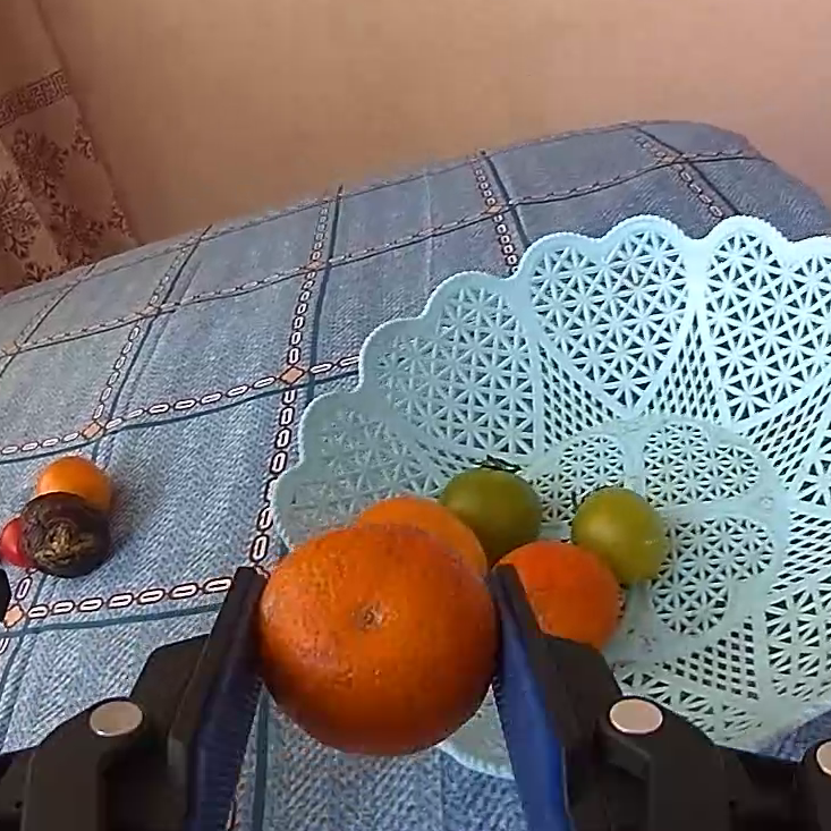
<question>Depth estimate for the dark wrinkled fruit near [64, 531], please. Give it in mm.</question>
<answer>282</answer>
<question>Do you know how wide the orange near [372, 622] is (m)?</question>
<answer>0.037</answer>
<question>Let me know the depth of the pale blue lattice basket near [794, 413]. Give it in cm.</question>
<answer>21.7</answer>
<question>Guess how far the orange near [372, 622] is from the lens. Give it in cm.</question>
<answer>9.9</answer>
